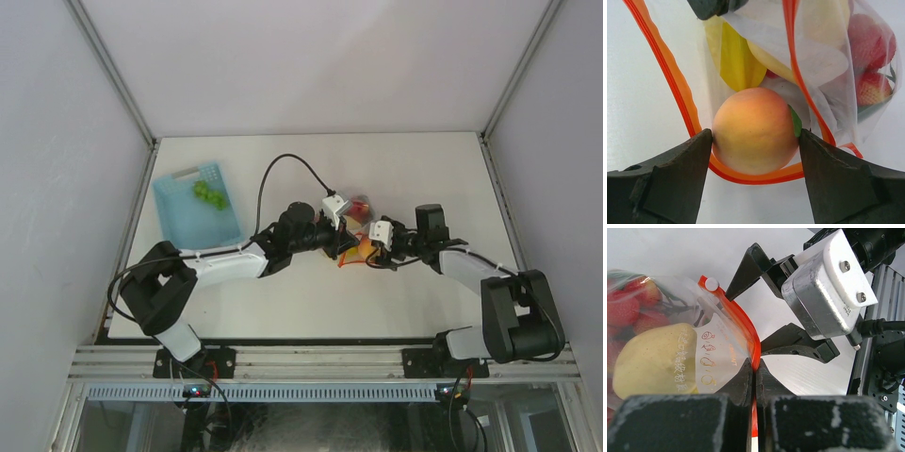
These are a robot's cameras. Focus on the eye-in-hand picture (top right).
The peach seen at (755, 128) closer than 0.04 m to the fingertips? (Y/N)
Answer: Y
